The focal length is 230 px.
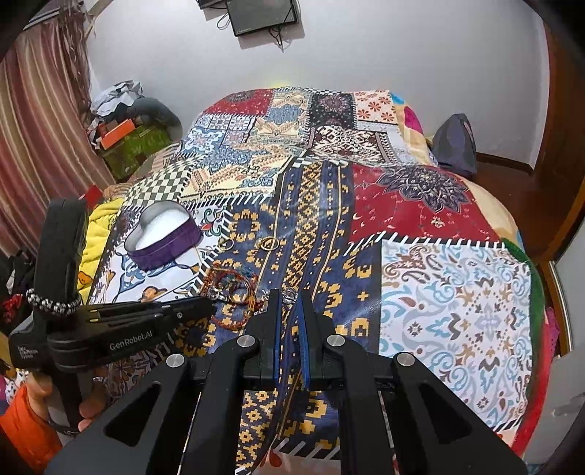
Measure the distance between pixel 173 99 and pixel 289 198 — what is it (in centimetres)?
176.1

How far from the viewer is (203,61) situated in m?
1.119

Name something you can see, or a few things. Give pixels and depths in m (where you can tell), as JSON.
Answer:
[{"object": "small silver charm", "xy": [290, 294], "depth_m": 0.193}, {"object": "tin", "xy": [165, 252], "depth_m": 0.243}, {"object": "orange sleeve", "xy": [33, 420]}, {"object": "dark bag", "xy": [455, 143], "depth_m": 0.961}, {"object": "yellow cloth", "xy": [97, 234], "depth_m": 0.465}, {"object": "striped curtain", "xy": [33, 139]}]

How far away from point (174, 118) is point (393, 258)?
1.901 meters

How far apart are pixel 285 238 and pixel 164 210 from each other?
7.21 inches

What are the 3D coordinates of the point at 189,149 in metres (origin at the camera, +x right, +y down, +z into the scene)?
(-0.281, -0.269, 0.582)

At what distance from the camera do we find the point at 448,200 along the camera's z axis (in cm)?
19.0

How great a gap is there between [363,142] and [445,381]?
0.566 m

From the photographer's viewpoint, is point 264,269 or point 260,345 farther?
point 264,269

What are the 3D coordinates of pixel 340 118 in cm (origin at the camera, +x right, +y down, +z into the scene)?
(16.1, -35.9, 57.6)

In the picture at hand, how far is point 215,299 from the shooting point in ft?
0.686

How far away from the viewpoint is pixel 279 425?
0.345 ft

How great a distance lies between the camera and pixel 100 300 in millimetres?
215

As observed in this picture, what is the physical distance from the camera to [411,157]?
441 millimetres

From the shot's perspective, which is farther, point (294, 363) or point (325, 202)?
point (325, 202)

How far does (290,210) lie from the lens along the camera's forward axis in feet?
0.864

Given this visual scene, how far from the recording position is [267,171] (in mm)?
308

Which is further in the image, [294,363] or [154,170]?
[154,170]
